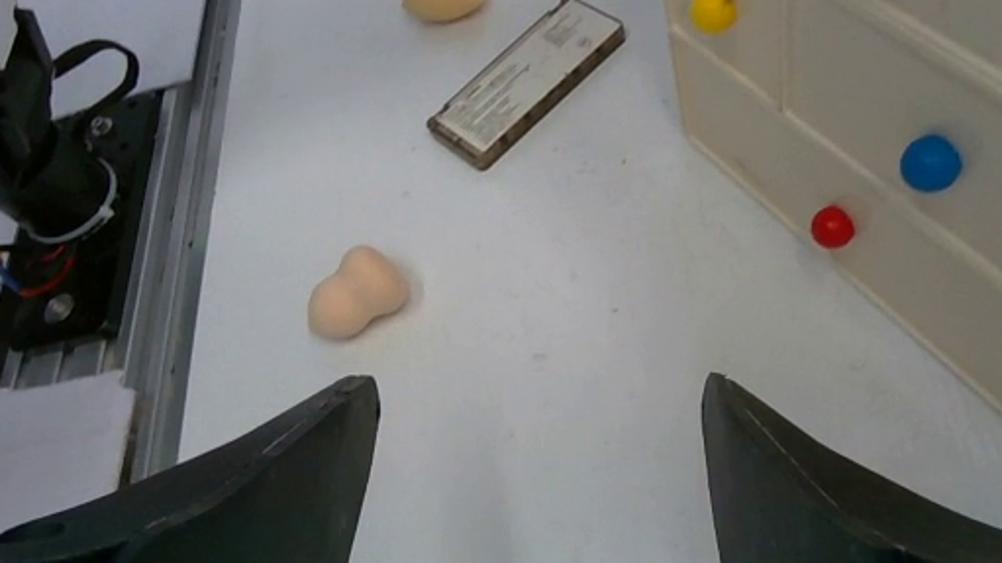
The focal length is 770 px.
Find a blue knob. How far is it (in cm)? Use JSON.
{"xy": [930, 161], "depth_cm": 24.6}
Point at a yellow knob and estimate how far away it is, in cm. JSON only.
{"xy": [712, 10], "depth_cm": 30.6}
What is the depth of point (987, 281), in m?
0.27
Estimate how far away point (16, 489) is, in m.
0.42
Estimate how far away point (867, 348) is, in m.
0.35
